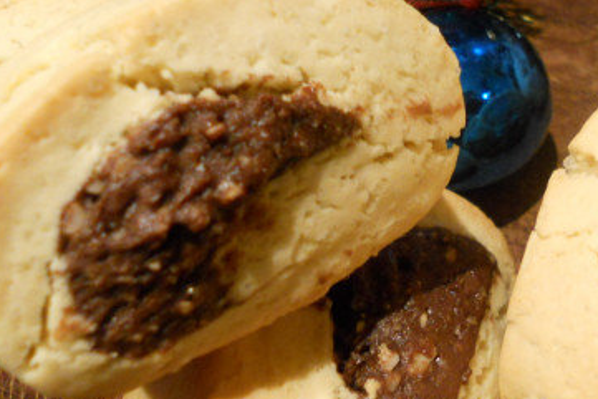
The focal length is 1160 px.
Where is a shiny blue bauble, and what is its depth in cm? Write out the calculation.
Position in the image: (496, 95)
Edges: (484, 10), (504, 176)
Apparent size = √((504 − 484)² + (176 − 10)²) = 167 px
True size ≈ 2.8 cm
Depth = focal length × true size / apparent size = 1160 × 2.8 / 167 = 19.4 cm
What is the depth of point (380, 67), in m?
0.160
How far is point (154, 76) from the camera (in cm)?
14.5
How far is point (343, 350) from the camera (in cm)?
17.1
